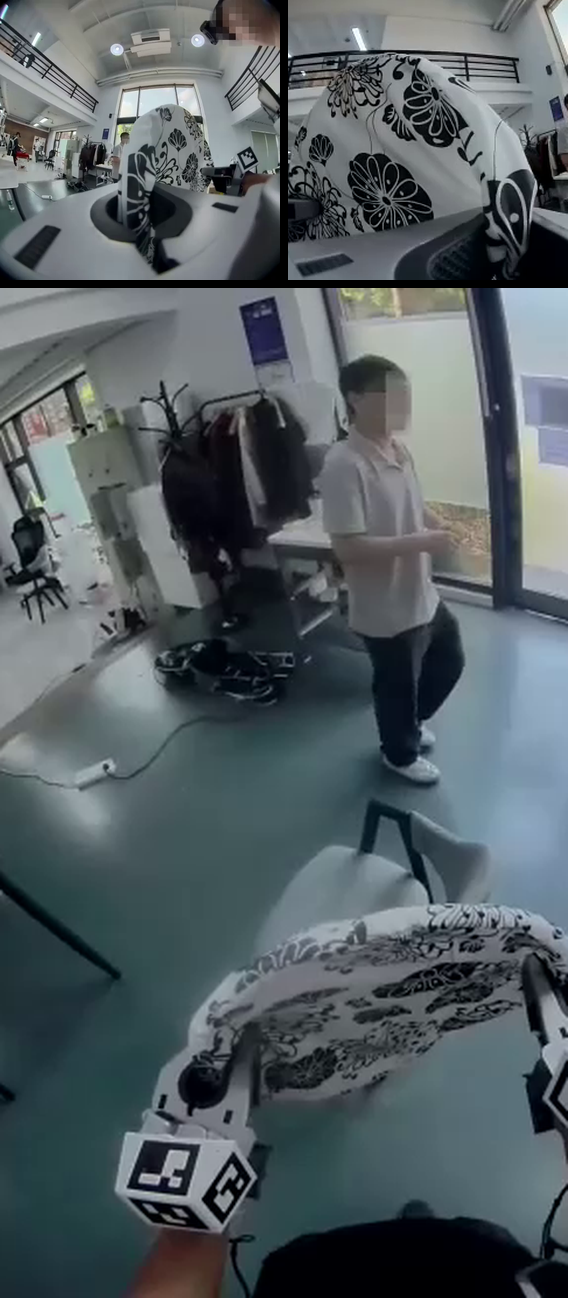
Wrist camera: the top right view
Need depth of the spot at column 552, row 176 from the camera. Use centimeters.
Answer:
I'd estimate 242.0 centimeters.
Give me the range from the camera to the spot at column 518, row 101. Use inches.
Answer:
Depth: 130.2 inches.
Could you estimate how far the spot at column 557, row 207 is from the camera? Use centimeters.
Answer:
That's 254.0 centimeters.
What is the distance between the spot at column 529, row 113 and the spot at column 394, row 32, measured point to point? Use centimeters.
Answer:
Close to 360.5 centimeters.
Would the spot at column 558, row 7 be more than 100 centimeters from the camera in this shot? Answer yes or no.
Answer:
Yes
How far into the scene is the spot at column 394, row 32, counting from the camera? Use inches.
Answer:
Close to 150.8 inches.
